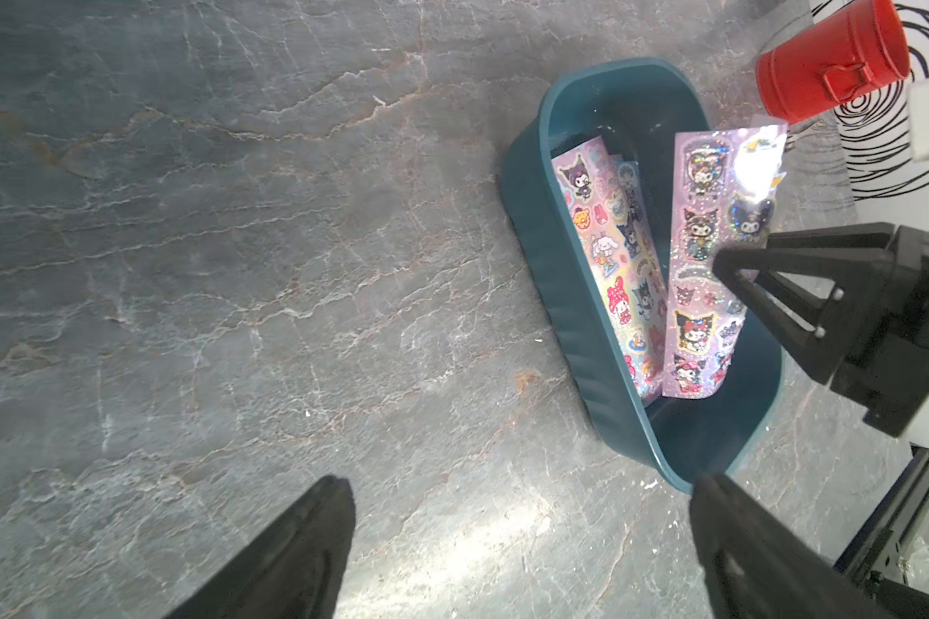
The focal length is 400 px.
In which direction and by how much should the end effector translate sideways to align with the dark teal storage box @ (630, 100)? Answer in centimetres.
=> right by 8.3
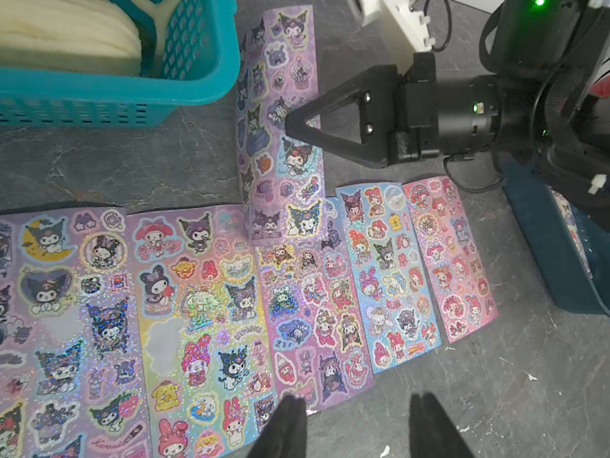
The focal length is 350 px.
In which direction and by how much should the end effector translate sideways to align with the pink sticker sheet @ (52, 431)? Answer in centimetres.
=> left by 18.0
